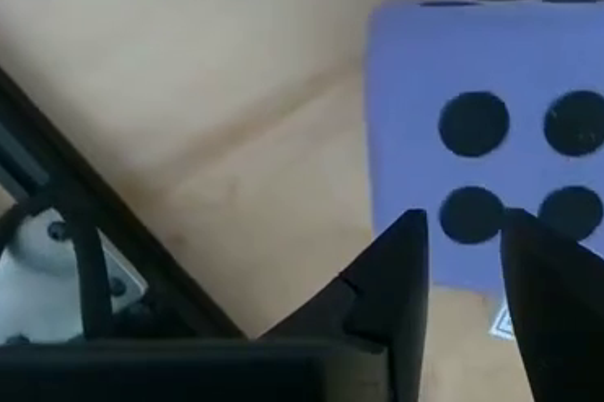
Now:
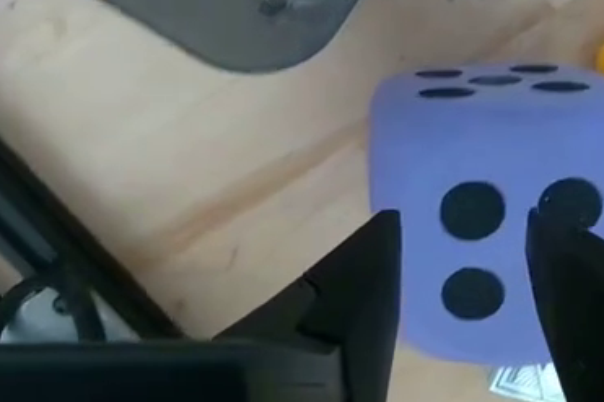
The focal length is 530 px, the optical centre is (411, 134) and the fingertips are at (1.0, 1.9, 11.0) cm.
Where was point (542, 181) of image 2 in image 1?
[549, 93]
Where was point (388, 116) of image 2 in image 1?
[386, 29]
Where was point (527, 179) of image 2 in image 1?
[533, 90]
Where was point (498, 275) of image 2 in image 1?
[499, 196]
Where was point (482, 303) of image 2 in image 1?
[482, 227]
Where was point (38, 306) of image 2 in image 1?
[35, 232]
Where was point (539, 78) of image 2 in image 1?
out of view
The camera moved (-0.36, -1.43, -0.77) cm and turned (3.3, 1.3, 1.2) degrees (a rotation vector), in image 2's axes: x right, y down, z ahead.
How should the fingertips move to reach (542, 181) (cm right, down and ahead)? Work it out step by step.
Same point in image 1: (549, 93)
Lens distortion: small
Without the rotation = (549, 93) rotated by (-3.3, -1.3, -1.2) degrees = (535, 121)
Disparity in y = 121 − 181 = -60 px
Pixels from centre = 121 − 134 = -13 px
Depth = (focal length × move down − pixels from centre × move ahead) ÷ disparity = (530 × (-1.43) − (-13) × (-0.77)) ÷ (-60) = (-757.9 − 10.01) ÷ (-60) = -767.91 ÷ (-60) = 12.8 cm
Right of the camera = (x − centre x) × depth ÷ focal length = (542 − 411) × 12.8 ÷ 530 = 3.2 cm
Down from the camera = (y − centre y) × depth ÷ focal length = (181 − 134) × 12.8 ÷ 530 = 1.1 cm
From the fingertips = (right, down, depth) − fingertips = (3.2, 1.1, 12.8) − (1.0, 1.9, 11.0) = (2.2, -0.8, 1.8) cm
If I closed now, would that point be between the fingertips? no
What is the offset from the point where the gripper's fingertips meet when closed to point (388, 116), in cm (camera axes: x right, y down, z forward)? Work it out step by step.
Same point in image 1: (386, 29)
Lens distortion: small
Without the rotation = (386, 29) rotated by (-3.3, -1.3, -1.2) degrees = (372, 61)
Disparity in y = 61 − 116 = -55 px
Pixels from centre = 61 − 134 = -73 px
Depth = (focal length × move down − pixels from centre × move ahead) ÷ disparity = (530 × (-1.43) − (-73) × (-0.77)) ÷ (-55) = (-757.9 − 56.21) ÷ (-55) = -814.11 ÷ (-55) = 14.8 cm
Right of the camera = (x − centre x) × depth ÷ focal length = (388 − 411) × 14.8 ÷ 530 = -0.6 cm
Down from the camera = (y − centre y) × depth ÷ focal length = (116 − 134) × 14.8 ÷ 530 = -0.5 cm
From the fingertips = (right, down, depth) − fingertips = (-0.6, -0.5, 14.8) − (1.0, 1.9, 11.0) = (-1.6, -2.4, 3.8) cm
If I closed now, would that point be between the fingertips? no
